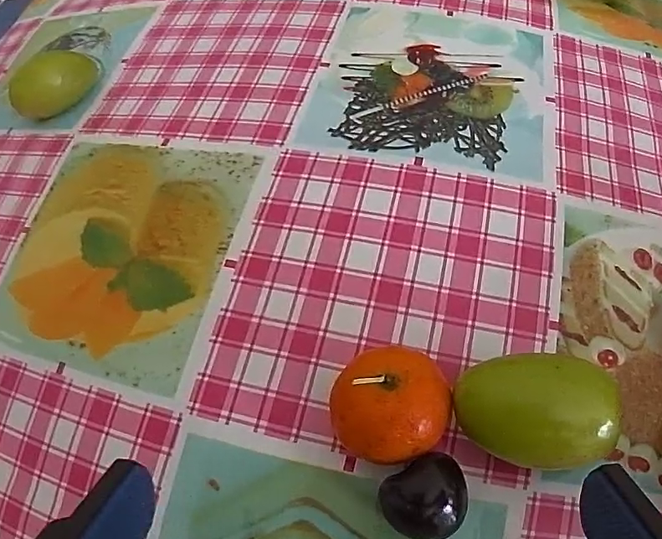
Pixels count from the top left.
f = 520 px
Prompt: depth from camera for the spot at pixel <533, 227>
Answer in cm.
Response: about 19.5 cm

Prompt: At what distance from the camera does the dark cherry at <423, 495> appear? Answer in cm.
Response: about 13.4 cm

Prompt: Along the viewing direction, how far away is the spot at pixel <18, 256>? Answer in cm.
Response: about 21.5 cm

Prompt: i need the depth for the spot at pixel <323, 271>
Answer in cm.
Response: about 19.4 cm

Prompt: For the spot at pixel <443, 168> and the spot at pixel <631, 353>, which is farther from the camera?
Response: the spot at pixel <443, 168>

